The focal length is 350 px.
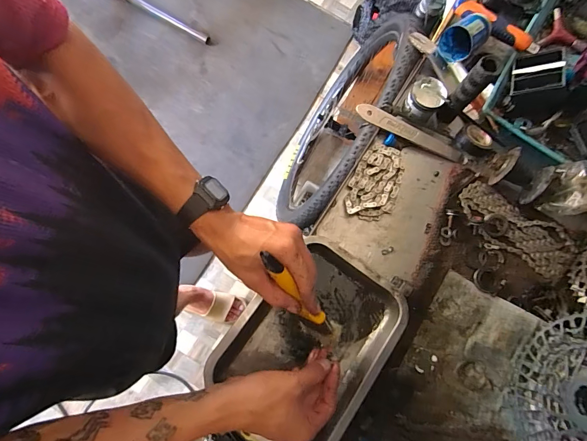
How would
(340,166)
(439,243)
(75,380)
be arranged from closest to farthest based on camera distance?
(75,380) → (439,243) → (340,166)

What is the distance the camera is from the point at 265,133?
61.23 inches

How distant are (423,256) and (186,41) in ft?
5.14

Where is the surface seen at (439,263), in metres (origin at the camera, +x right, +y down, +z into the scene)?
(0.222, 0.066, 0.528)

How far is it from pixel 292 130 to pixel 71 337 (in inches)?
53.02

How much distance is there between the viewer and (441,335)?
50.5 centimetres

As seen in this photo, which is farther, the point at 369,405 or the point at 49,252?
the point at 369,405

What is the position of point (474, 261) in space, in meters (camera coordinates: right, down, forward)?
(0.277, 0.062, 0.531)

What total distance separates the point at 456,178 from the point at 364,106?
18.9 cm

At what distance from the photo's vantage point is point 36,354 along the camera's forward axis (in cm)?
28.7

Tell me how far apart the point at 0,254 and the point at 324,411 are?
341 millimetres

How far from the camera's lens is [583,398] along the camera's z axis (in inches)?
15.56

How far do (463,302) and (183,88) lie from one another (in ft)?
4.86

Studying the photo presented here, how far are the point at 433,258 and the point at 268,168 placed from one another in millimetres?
1054

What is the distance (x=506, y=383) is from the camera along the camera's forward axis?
491 millimetres

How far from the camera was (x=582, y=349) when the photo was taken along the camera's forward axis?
16.63 inches

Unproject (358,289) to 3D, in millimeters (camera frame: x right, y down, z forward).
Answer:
(96, 103, 514)

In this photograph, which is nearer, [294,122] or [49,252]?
[49,252]

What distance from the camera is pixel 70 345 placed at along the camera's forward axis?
32.5 cm

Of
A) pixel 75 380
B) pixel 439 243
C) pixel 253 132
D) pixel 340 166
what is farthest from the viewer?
pixel 253 132

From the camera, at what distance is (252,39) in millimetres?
1636

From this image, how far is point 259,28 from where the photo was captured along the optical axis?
1658mm

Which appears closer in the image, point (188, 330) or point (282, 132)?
point (188, 330)
